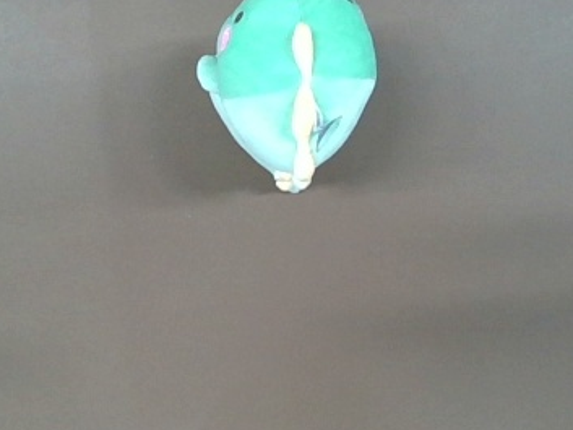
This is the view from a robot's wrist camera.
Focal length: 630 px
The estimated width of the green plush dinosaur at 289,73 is 4.4 inches.
